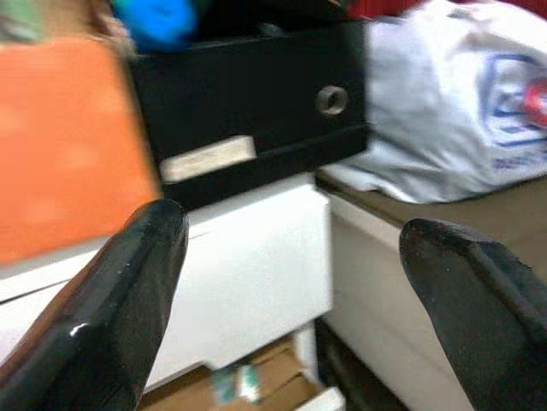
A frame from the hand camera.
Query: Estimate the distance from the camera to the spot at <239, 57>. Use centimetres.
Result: about 25.9 centimeters
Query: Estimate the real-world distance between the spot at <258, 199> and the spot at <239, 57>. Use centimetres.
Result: about 13.1 centimeters
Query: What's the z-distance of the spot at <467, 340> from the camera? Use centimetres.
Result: about 7.2 centimeters
